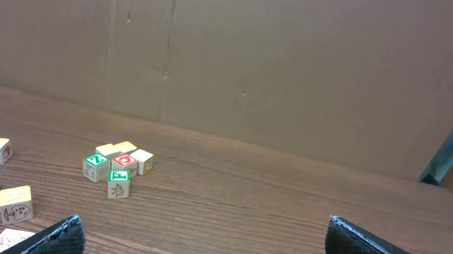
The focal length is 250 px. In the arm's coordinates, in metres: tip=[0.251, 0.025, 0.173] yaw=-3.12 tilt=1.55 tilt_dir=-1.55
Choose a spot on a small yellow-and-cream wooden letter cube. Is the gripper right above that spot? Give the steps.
Small yellow-and-cream wooden letter cube: pixel (15, 198)
Where the gripper would land: below the image
Gap right in the image ≈ -0.199 m
Gap up in the image ≈ 0.162 m
Image right, in the arm's axes = (cos(yaw), sin(yaw)) = (cos(-3.12), sin(-3.12)) = (-1.000, -0.022)
Image up, in the arm's axes = (-sin(yaw), cos(yaw)) = (0.022, -1.000)
Move = gap right · image right + gap up · image up = -0.199 · (-1.000, -0.022) + 0.162 · (0.022, -1.000) = (0.203, -0.158) m
Target = tip + move = (0.251, 0.025) + (0.203, -0.158) = (0.454, -0.133) m
Length of the move = √(0.203² + (-0.158)²) = 0.257 m
Lined up (within 0.02 m)? 0.257 ≥ 0.02, so no
